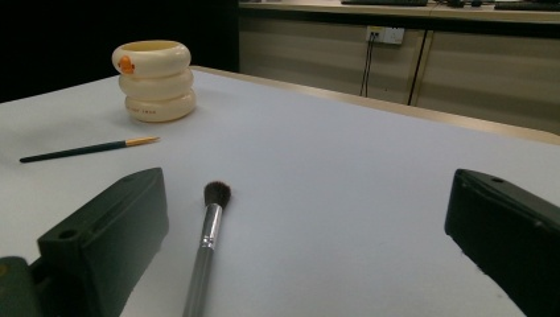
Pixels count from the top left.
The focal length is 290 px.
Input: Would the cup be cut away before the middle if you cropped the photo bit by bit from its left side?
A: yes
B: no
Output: A
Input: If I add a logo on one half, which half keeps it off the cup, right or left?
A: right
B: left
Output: A
